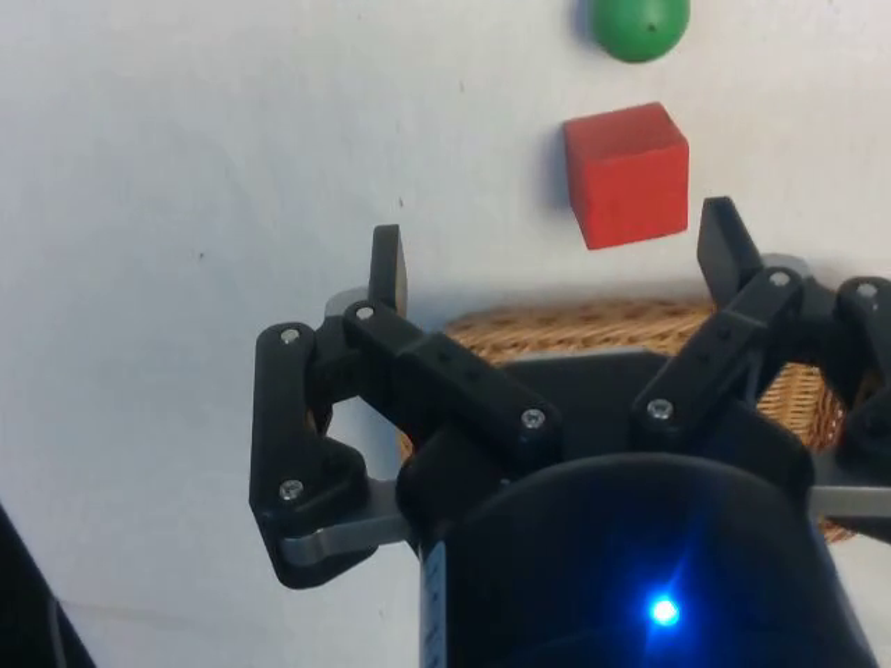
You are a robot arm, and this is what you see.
Suppose the green ball seen at (638, 25) and a cup placed at the exact middle of the image trade positions. Which way does the green ball seen at (638, 25) travel, right or left?
left
Taking image rows numbered from the top, is the row of the green ball seen at (638, 25) minus the row of the red cube seen at (625, 176) negative or positive?
negative
Suppose a robot drags the green ball seen at (638, 25) a little to the left. Relative to the image, is that toward the centre or away from the centre?
toward the centre
